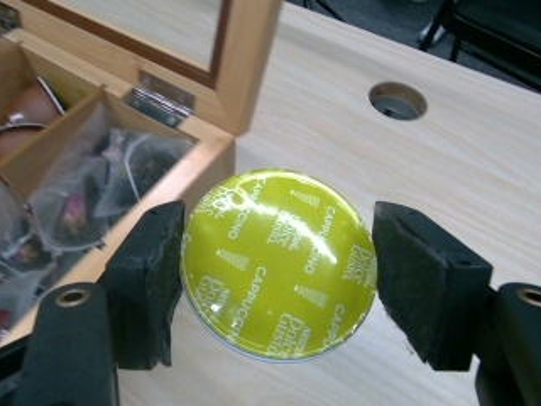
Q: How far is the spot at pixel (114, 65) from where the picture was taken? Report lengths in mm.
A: Roughly 197 mm from the viewpoint.
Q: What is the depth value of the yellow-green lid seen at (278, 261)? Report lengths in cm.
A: Estimated at 8.1 cm.
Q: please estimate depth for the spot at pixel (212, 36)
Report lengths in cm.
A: The camera is 16.8 cm from the spot at pixel (212, 36).
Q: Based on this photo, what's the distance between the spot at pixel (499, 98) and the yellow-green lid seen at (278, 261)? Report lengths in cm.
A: ~34.0 cm
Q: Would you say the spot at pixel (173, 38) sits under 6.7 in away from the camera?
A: nope
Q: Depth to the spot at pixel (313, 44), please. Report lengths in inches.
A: I'd say 14.2 in.
